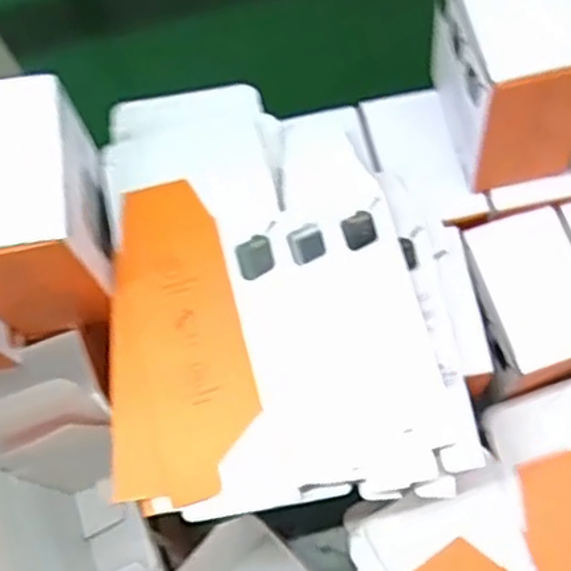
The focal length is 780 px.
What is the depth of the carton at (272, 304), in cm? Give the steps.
Endpoints: (250, 85), (250, 511)
True size ≈ 24.9 cm
Apparent size = 511 - 85 = 426 px
Depth = focal length × true size / apparent size = 780 × 24.9 / 426 = 45.6 cm
